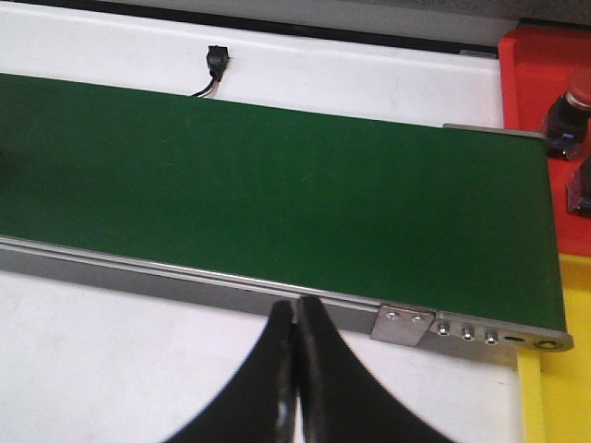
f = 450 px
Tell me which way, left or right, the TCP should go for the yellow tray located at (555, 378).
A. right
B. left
A
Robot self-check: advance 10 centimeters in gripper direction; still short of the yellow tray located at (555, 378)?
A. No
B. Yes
B
